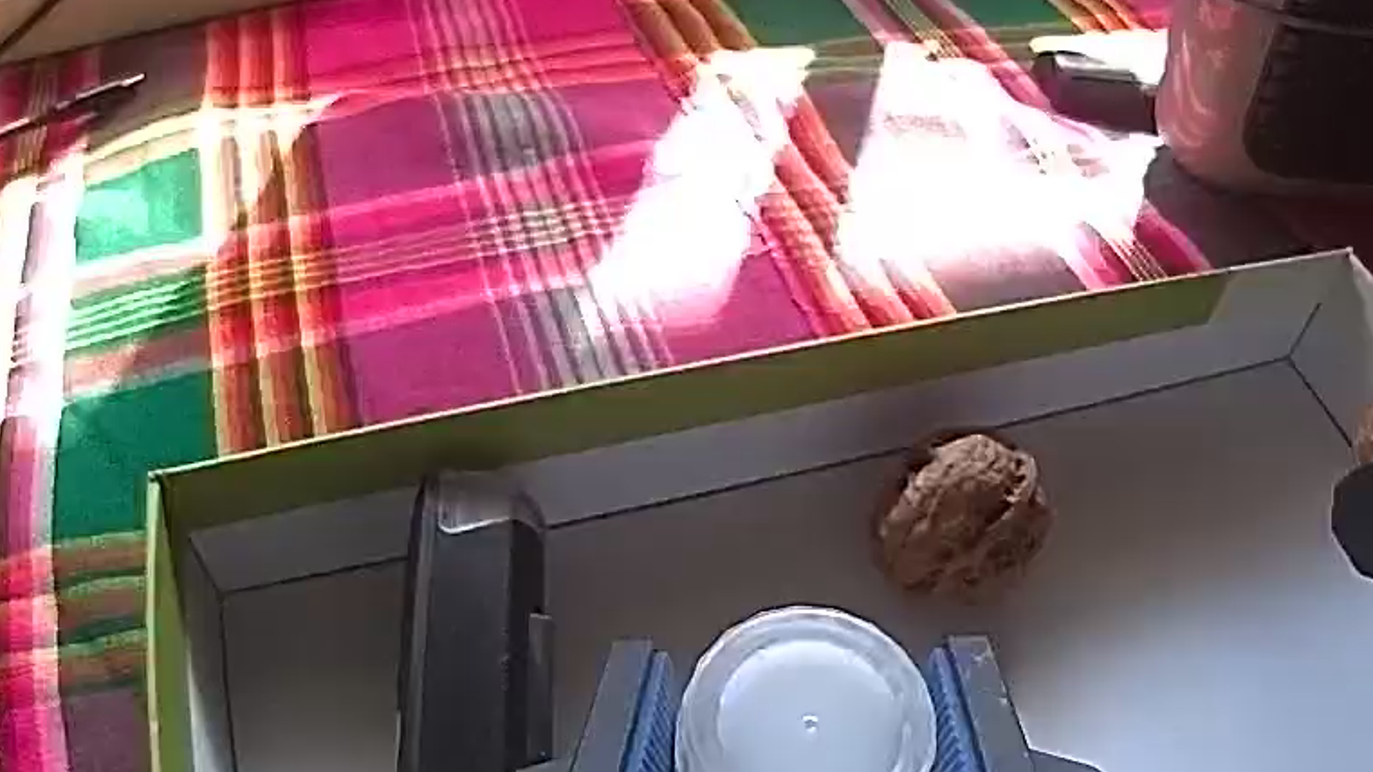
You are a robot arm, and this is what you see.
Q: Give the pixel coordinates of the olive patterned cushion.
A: no olive patterned cushion in view
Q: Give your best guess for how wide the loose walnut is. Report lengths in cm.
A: 2.6 centimeters
